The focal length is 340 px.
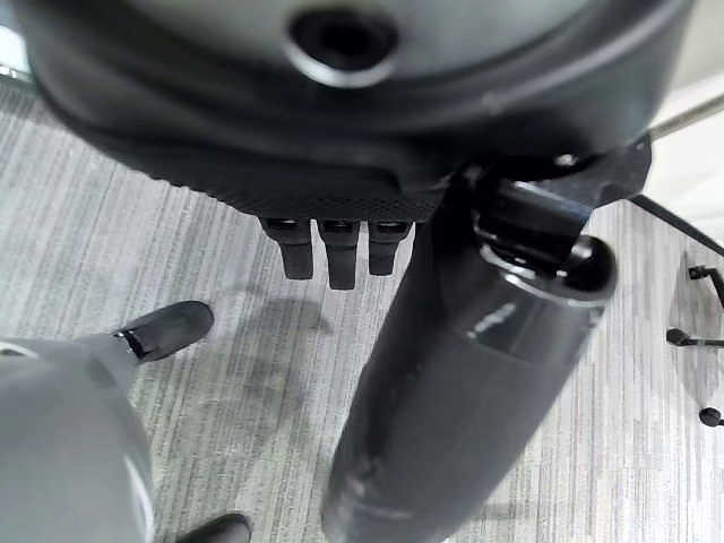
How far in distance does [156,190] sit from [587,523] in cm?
128.3

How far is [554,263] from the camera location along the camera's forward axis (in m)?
0.061

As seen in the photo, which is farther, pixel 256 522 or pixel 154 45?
pixel 256 522

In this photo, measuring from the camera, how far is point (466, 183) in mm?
64

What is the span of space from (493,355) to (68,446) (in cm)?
20.0

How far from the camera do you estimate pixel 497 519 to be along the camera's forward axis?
0.800m

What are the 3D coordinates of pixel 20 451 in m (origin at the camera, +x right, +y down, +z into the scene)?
(-0.140, 0.065, 0.131)

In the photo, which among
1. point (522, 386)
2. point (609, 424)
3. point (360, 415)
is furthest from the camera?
point (609, 424)

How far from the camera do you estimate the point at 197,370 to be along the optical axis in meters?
0.567

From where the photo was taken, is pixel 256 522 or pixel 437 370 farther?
pixel 256 522

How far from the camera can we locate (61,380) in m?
0.181

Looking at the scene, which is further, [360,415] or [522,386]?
[360,415]

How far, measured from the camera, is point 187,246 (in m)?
0.579

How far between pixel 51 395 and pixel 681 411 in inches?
64.81

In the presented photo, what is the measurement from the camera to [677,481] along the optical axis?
115.6 cm

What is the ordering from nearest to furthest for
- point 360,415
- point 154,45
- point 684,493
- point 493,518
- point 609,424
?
point 154,45 < point 360,415 < point 493,518 < point 609,424 < point 684,493

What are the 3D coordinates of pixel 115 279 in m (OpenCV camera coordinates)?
(-0.409, -0.009, 0.532)

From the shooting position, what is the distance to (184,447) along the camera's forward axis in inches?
21.55

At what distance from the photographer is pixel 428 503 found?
8.0 centimetres

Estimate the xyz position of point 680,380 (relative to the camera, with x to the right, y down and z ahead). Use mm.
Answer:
(1063, 336, 1221)

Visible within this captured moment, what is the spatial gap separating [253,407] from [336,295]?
249mm

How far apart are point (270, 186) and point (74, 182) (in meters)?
0.650

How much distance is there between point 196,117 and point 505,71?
0.046 metres
